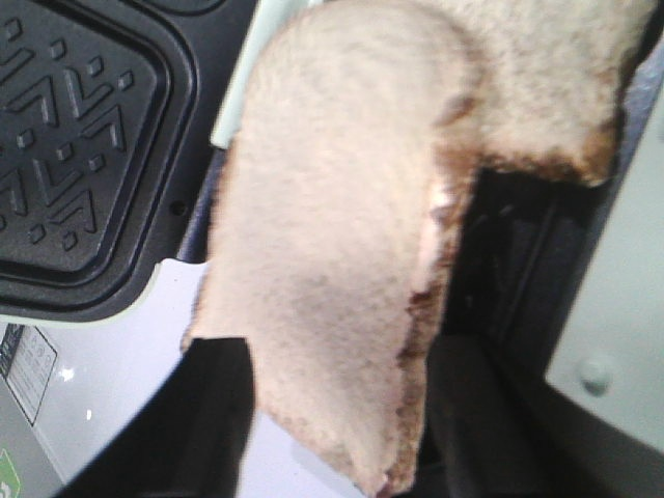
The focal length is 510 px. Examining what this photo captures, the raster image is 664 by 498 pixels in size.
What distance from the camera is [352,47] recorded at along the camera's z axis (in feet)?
0.523

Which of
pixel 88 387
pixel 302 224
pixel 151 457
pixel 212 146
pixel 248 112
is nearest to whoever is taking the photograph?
pixel 151 457

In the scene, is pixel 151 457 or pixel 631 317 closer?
pixel 151 457

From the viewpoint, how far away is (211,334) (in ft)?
0.646

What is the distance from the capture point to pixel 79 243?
204mm

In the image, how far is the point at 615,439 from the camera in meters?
0.076

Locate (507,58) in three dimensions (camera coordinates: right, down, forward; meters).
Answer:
(0.048, -0.048, 0.138)

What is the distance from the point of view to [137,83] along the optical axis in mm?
204

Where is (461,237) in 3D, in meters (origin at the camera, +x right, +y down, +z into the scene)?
(0.040, 0.000, 0.157)

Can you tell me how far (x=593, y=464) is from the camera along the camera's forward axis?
71mm

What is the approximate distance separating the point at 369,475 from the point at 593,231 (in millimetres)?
89

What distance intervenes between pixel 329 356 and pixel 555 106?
94 mm

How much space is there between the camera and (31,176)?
19.0 cm

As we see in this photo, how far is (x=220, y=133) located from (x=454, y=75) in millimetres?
117

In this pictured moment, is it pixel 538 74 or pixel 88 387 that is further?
pixel 88 387

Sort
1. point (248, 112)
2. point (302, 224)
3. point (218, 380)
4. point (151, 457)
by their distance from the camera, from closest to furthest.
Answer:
point (151, 457) < point (218, 380) < point (302, 224) < point (248, 112)

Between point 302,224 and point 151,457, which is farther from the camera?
point 302,224

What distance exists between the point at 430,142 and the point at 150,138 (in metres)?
0.123

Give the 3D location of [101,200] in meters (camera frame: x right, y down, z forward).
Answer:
(-0.091, -0.014, 0.205)

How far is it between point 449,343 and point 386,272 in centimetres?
4.0

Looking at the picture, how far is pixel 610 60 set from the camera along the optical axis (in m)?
0.129

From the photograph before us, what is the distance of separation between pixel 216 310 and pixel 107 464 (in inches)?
4.60

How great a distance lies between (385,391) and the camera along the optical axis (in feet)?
0.472
